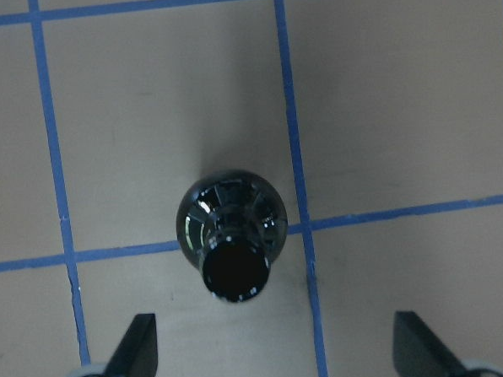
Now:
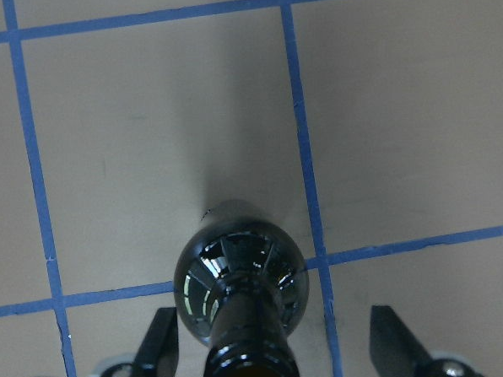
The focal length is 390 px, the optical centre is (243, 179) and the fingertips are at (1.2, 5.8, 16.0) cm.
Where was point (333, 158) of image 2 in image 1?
[318, 134]
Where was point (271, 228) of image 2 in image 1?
[259, 179]
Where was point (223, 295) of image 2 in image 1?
[215, 225]
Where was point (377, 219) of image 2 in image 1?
[356, 190]
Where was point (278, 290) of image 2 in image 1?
[261, 226]
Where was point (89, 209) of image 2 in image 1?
[99, 174]
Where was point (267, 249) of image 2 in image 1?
[254, 194]
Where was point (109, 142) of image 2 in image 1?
[118, 114]
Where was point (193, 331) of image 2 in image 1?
[194, 262]
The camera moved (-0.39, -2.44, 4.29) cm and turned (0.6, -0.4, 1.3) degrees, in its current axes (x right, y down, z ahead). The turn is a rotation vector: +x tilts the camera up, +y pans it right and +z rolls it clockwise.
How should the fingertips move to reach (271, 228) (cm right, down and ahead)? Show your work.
Same point in image 1: (259, 179)
Lens distortion: small
Without the rotation = (259, 179) rotated by (-0.6, 0.4, -1.3) degrees = (262, 183)
Shift in y = 183 − 228 = -45 px
Pixels from centre = 183 − 179 = 4 px
Depth = (focal length × move down − pixels from centre × move ahead) / shift = (390 × (-2.44) − 4 × 4.29) / (-45) = (-951.6 − 17.16) / (-45) = -968.76 / (-45) = 21.5 cm
Right of the camera = (x − centre x) × depth / focal length = (271 − 243) × 21.5 / 390 = 1.5 cm
Down from the camera = (y − centre y) × depth / focal length = (228 − 179) × 21.5 / 390 = 2.7 cm
Offset = (right, down, depth) − fingertips = (1.5, 2.7, 21.5) − (1.2, 5.8, 16.0) = (0.3, -3.1, 5.5) cm
Between the fingers? no
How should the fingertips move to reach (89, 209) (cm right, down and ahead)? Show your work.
Same point in image 1: (99, 174)
Lens distortion: small
Without the rotation = (99, 174) rotated by (-0.6, 0.4, -1.3) degrees = (102, 181)
Shift in y = 181 − 209 = -28 px
Pixels from centre = 181 − 179 = 2 px
Depth = (focal length × move down − pixels from centre × move ahead) / shift = (390 × (-2.44) − 2 × 4.29) / (-28) = (-951.6 − 8.58) / (-28) = -960.18 / (-28) = 34.3 cm
Right of the camera = (x − centre x) × depth / focal length = (89 − 243) × 34.3 / 390 = -13.5 cm
Down from the camera = (y − centre y) × depth / focal length = (209 − 179) × 34.3 / 390 = 2.6 cm
Offset = (right, down, depth) − fingertips = (-13.5, 2.6, 34.3) − (1.2, 5.8, 16.0) = (-14.7, -3.2, 18.3) cm
Between the fingers? no
